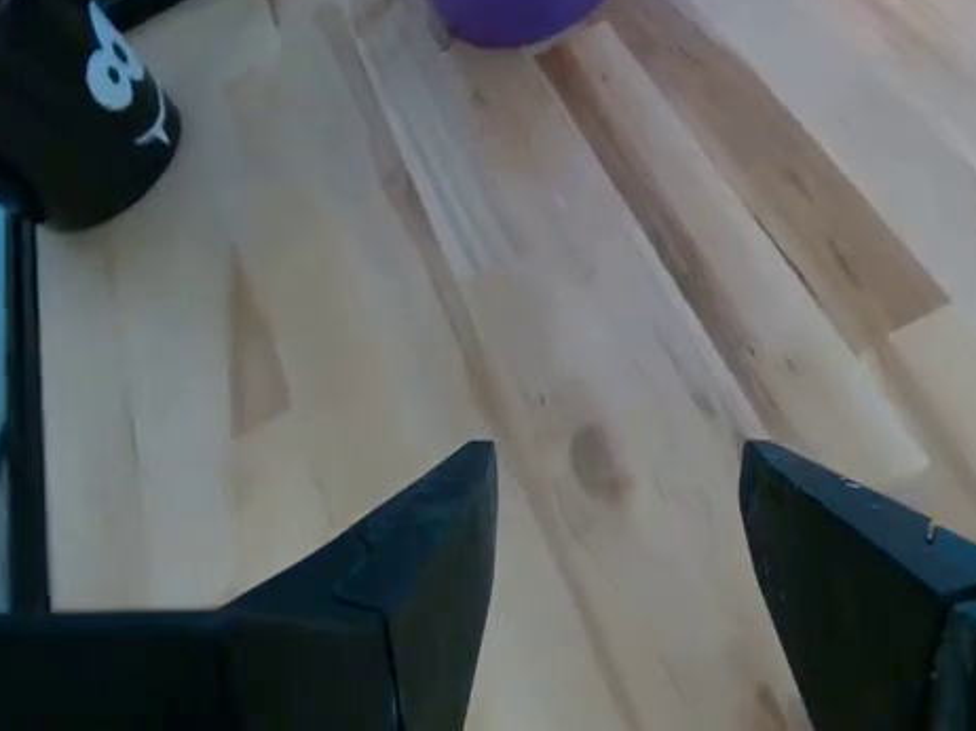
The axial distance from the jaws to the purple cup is 30 centimeters.
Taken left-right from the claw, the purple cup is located 4 centimeters left.
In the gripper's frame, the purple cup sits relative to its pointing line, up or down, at 10 centimeters up.
